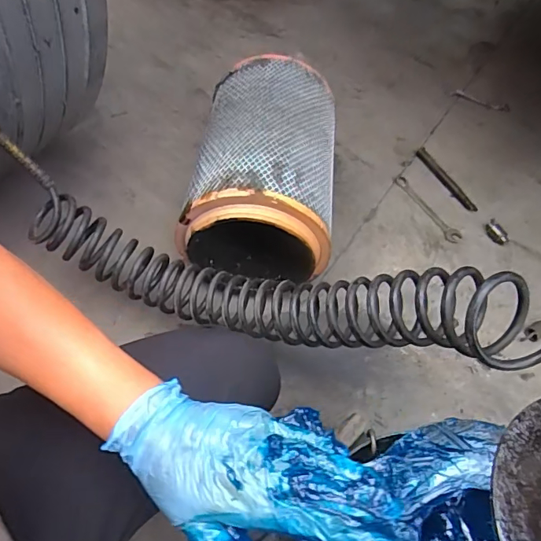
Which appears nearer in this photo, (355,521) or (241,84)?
(355,521)

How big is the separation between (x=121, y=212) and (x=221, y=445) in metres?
0.829

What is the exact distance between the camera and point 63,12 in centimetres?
64.9

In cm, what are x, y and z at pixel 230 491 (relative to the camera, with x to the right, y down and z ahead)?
(-2.6, 14.8, 31.5)

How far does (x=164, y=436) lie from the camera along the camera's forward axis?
344mm

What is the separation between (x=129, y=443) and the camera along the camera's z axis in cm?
34.3

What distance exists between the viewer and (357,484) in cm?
30.8

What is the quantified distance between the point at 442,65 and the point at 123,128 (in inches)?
39.23

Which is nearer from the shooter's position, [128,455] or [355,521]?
[355,521]

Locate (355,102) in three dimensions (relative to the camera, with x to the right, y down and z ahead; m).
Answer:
(0.250, -0.497, 1.371)

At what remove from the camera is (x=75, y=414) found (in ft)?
1.156

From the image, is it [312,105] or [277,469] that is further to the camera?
[312,105]

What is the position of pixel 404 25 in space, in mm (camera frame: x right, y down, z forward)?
(450, -821, 1547)

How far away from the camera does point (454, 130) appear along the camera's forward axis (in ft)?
4.290

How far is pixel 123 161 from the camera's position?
44.12 inches

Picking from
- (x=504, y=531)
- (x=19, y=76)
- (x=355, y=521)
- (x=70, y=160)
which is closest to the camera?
(x=504, y=531)

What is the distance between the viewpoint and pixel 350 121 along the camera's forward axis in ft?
4.255

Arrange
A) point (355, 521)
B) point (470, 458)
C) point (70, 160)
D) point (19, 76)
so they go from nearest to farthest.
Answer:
point (355, 521) → point (470, 458) → point (19, 76) → point (70, 160)

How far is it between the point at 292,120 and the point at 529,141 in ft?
2.653

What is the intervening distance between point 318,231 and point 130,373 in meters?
0.472

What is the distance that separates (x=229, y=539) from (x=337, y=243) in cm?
77.4

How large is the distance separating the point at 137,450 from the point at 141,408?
0.029m

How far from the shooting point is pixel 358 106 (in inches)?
53.45
